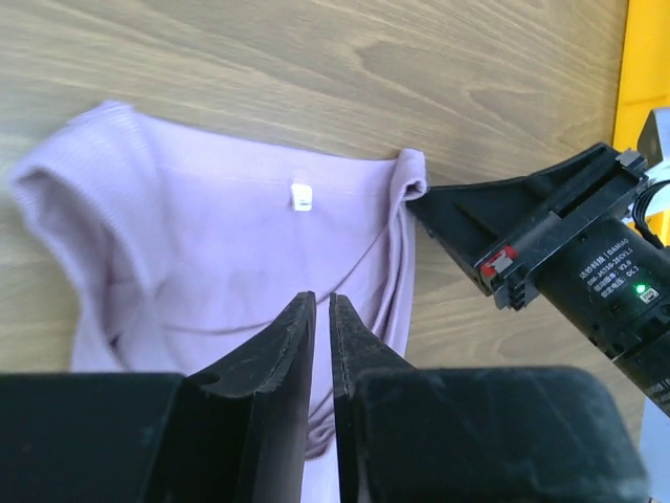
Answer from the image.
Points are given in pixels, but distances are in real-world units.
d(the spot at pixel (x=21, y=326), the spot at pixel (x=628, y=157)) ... 29 cm
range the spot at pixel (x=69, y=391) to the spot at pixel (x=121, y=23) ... 21 cm
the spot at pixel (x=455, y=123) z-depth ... 31 cm
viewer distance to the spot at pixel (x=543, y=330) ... 41 cm
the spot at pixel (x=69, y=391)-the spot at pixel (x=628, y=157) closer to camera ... the spot at pixel (x=69, y=391)
